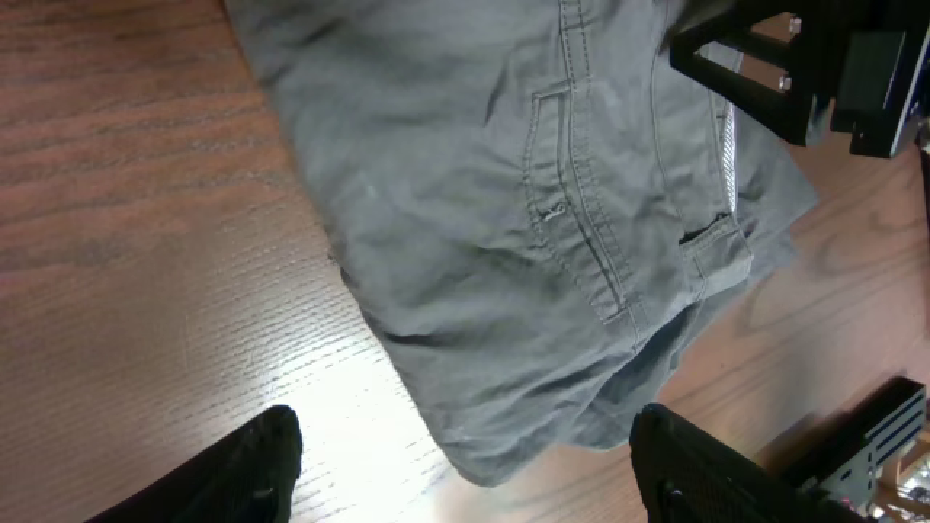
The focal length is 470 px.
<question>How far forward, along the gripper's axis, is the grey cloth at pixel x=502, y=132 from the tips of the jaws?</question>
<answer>18.9 cm</answer>
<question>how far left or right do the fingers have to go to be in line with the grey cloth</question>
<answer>right by 1.8 cm</answer>
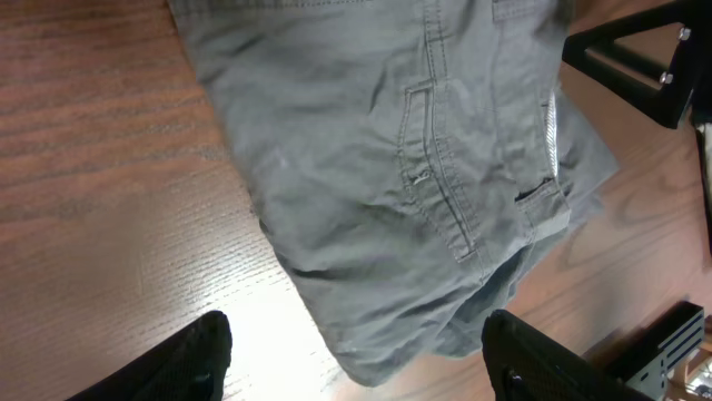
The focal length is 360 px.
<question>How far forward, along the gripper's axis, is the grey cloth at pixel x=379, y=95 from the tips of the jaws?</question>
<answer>17.5 cm</answer>
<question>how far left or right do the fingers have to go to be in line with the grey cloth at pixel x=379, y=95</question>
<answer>right by 1.5 cm</answer>
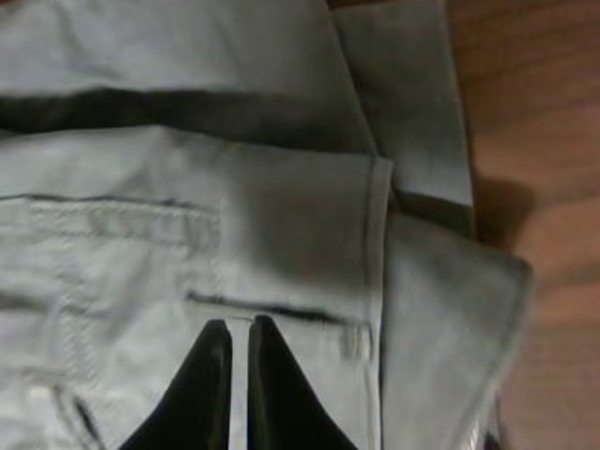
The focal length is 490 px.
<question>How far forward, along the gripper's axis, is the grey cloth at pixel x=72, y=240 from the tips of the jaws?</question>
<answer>6.5 cm</answer>
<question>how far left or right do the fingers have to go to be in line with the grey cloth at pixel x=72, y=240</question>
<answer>left by 5.6 cm</answer>
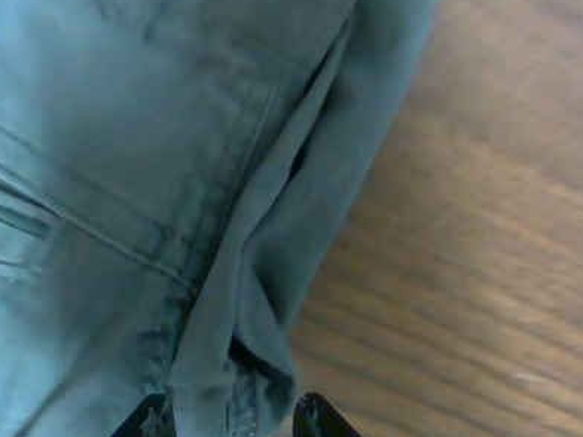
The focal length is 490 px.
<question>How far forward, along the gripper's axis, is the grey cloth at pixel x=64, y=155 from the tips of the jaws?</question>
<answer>8.0 cm</answer>
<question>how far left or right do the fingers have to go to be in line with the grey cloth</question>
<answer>left by 5.3 cm</answer>
